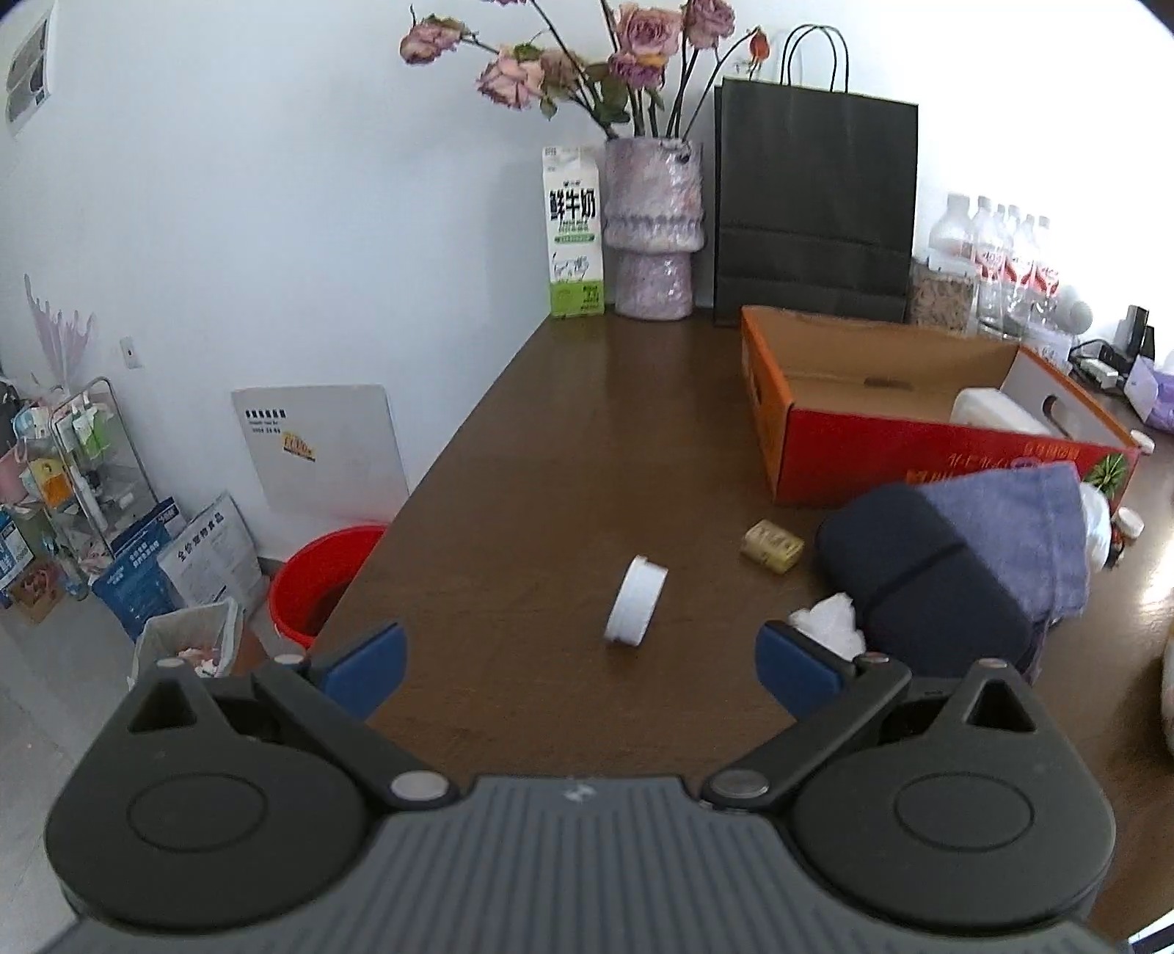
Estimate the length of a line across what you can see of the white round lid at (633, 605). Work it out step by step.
Real size ≈ 4.0 cm
Endpoints: (620, 643), (650, 562)
Size in the image = √((650 - 620)² + (643 - 562)²) = 86 px
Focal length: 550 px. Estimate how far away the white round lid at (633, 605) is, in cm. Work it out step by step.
Depth = focal length · real size / size in the image = 550 · 4.0 / 86 = 25.6 cm
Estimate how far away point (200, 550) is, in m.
1.12
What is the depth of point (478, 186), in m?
0.73
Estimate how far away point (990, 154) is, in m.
0.52
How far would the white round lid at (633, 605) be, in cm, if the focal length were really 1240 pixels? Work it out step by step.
Depth = focal length · real size / size in the image = 1240 · 4.0 / 86 = 57.7 cm
